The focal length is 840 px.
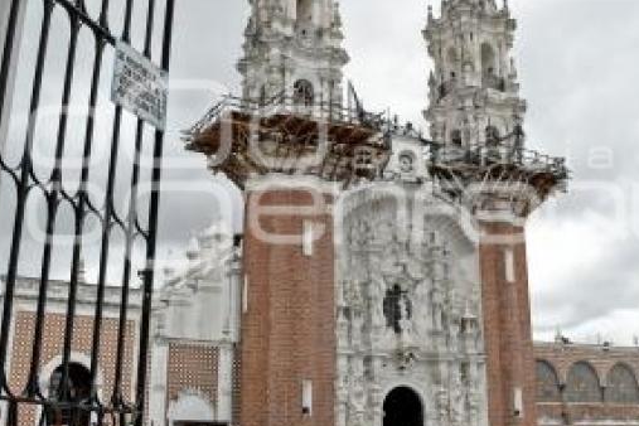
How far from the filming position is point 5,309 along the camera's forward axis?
396cm

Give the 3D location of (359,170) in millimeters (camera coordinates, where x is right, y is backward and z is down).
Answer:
(1299, -26945, -1355)

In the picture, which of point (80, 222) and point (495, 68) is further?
point (495, 68)

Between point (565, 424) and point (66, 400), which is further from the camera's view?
point (565, 424)

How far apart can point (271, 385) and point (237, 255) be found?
5.61 m

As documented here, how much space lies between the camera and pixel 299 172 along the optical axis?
25.3 meters

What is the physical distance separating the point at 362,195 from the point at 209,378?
7444mm

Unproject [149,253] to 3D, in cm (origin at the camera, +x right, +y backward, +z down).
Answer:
(-96, -489, 23)

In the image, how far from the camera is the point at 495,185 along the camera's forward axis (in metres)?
29.2

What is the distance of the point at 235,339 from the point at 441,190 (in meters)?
8.70

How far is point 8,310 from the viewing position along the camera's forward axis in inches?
155

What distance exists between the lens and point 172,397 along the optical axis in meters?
25.3

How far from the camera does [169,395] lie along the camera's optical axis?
2526cm

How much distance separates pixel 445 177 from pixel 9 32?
2635cm

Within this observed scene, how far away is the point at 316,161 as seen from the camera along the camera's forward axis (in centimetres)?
2541

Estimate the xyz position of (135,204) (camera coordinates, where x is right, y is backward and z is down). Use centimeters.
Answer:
(-101, -475, -5)

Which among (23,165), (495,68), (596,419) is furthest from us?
(596,419)

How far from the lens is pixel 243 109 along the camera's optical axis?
25.4 metres

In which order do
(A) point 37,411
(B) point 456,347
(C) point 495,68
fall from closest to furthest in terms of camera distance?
1. (A) point 37,411
2. (B) point 456,347
3. (C) point 495,68

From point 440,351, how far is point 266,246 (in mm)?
6971

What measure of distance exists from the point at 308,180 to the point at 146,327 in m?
20.7

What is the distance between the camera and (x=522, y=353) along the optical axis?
28.3m
